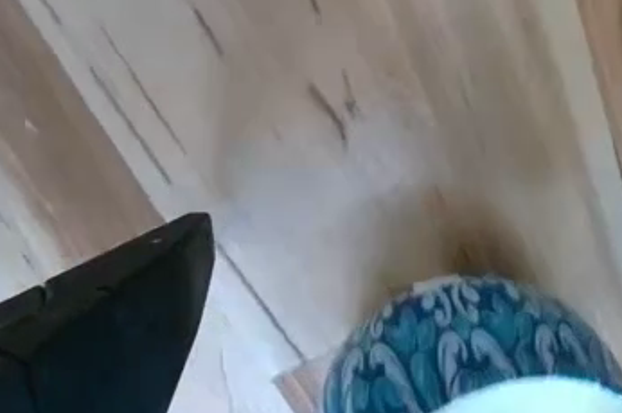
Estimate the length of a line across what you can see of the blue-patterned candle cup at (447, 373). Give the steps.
Real span ≈ 5.5 cm
Opposite edges: (329, 373), (621, 373)
Span in pixels = 621 - 329 = 292 px
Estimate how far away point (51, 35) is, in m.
0.094
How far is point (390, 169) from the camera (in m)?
0.114
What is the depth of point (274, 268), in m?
0.116
